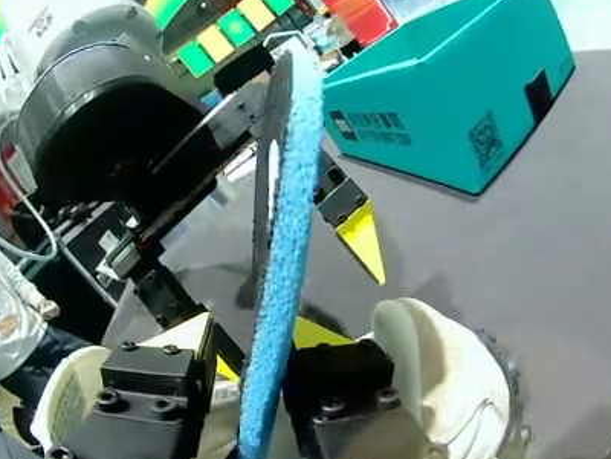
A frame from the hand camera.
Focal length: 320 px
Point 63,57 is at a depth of 7.9 centimeters.
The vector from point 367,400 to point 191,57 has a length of 762.4 centimeters.
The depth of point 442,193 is 33.1 centimeters.
